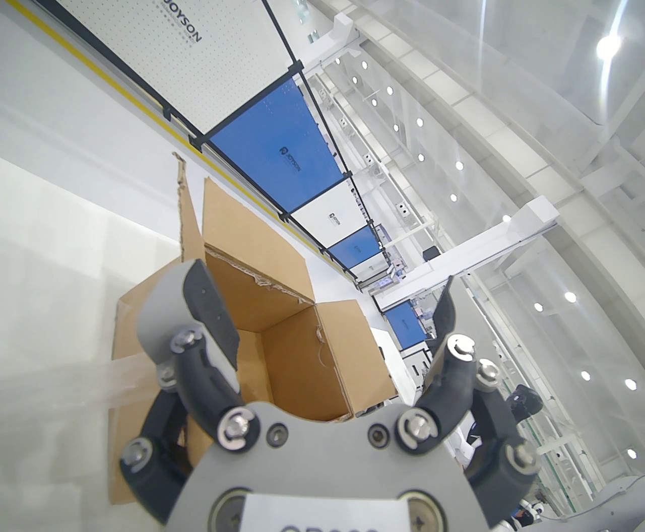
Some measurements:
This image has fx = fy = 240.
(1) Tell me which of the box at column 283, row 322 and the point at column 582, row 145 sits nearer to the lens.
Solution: the box at column 283, row 322
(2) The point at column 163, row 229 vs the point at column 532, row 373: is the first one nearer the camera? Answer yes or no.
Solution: yes
